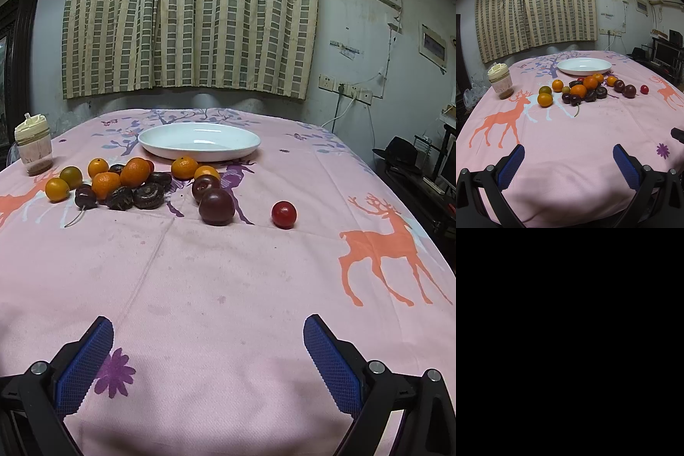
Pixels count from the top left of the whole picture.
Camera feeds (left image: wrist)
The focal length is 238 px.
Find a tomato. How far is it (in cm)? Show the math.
Position in the image: (283, 214)
Edge pixels: (280, 228), (287, 201)
Size in the image = √((287 − 280)² + (228 − 201)²) = 28 px
Actual size ≈ 3.3 cm
Depth = focal length × actual size ÷ size in the image = 238 × 3.3 ÷ 28 = 28.1 cm
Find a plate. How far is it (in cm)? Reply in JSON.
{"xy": [200, 141], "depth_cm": 49.8}
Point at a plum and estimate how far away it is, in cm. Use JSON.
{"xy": [217, 207], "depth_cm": 25.3}
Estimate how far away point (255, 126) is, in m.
0.666
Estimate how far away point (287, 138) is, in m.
0.584
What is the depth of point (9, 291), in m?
0.175
